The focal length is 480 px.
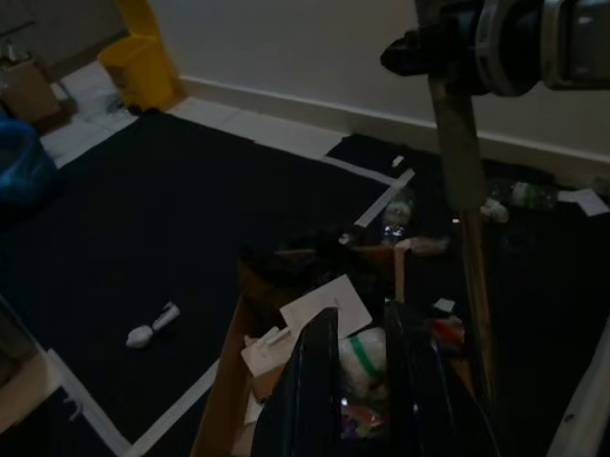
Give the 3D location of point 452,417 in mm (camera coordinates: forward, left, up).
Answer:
(74, -23, -30)

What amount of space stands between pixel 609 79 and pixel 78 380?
95.0 cm

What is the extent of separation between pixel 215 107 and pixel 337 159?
62.1 centimetres

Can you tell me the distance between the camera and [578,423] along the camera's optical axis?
644 mm

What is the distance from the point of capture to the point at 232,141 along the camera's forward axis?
1.43 metres

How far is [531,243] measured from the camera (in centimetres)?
89.2

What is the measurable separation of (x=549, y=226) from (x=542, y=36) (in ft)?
2.43

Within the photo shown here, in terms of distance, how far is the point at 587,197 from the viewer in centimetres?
94.0

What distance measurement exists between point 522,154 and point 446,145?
0.76 metres

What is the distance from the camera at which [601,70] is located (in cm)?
24.8

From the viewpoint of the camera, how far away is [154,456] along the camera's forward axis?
2.462ft

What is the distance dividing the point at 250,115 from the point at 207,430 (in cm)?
111.9

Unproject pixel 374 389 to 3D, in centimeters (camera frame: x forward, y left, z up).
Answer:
(66.3, -9.7, -22.5)

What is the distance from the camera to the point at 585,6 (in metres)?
0.24

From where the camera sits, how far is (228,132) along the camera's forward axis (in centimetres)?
148.7

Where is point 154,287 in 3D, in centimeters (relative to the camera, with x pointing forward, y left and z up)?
(103.1, 32.6, -12.8)

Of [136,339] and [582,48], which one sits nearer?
[582,48]

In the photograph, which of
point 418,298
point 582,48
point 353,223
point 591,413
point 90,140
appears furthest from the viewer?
point 90,140

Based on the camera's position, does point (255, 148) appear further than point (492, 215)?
Yes

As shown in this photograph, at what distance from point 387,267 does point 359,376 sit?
0.20 metres

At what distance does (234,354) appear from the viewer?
725 mm

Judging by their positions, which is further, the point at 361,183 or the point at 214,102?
the point at 214,102

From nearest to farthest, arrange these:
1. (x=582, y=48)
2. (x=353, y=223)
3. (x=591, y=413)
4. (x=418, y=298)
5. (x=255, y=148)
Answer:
(x=582, y=48) < (x=591, y=413) < (x=418, y=298) < (x=353, y=223) < (x=255, y=148)
